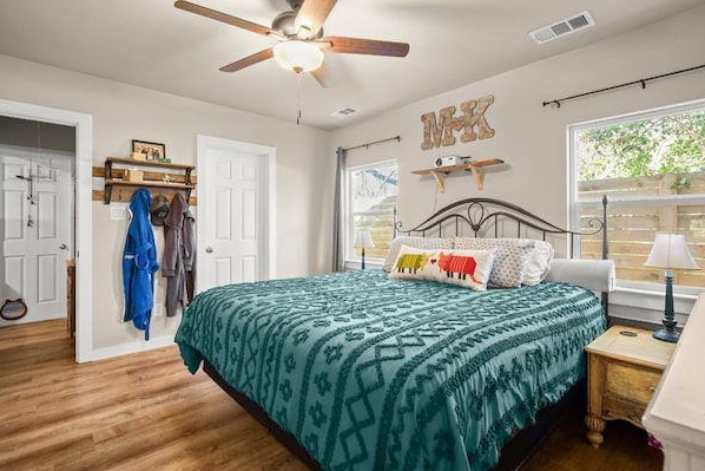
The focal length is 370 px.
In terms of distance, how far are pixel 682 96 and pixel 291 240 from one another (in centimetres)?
383

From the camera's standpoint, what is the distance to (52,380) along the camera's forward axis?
9.22 feet

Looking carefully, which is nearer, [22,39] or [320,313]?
[320,313]

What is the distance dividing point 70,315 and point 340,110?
11.8 feet

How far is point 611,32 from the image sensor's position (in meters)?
2.55

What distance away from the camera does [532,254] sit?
8.70 feet

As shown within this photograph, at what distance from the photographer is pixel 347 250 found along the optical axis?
483cm

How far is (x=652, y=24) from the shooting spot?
2.44 metres

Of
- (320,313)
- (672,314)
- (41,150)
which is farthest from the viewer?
(41,150)

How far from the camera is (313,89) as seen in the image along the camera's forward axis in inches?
140

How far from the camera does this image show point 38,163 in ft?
15.1

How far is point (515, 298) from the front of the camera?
2113 mm

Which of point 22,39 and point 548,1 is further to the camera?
point 22,39

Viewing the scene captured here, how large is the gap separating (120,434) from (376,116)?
3784mm

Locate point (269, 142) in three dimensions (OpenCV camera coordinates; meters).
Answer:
(-1.01, -1.13, 4.44)

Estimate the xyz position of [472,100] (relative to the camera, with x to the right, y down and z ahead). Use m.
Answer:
(1.12, -1.26, 3.42)

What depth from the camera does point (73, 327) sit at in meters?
3.75

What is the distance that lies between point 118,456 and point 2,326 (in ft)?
12.5

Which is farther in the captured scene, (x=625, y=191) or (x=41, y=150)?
(x=41, y=150)

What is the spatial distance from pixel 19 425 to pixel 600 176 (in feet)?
13.8

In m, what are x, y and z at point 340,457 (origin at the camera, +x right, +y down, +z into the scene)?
(-0.04, 0.75, 1.23)

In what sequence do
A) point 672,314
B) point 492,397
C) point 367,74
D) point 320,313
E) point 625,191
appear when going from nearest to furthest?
point 492,397
point 320,313
point 672,314
point 625,191
point 367,74

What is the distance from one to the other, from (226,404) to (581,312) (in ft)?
7.47
